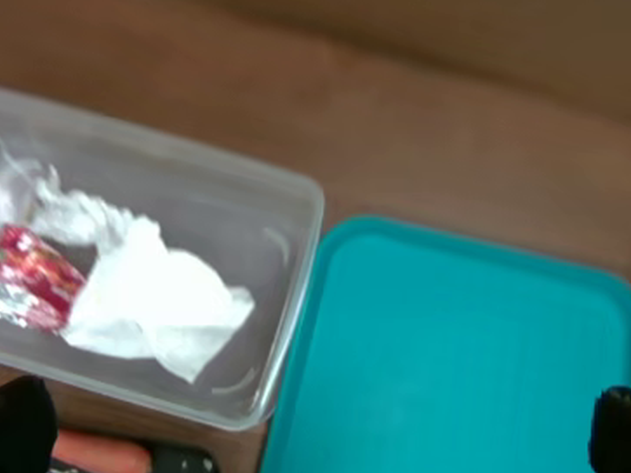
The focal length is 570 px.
Report the distance the teal tray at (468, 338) lies ahead of the fingertips along the gripper's heading. Use m.
Roughly 0.323 m.
How far forward along the approach axis does the red wrapper sit relative to the gripper's fingertips? Use m.
About 0.308 m.
Quick one: lateral offset from the jaws to the teal tray? Use m.
Should be 0.125 m right.
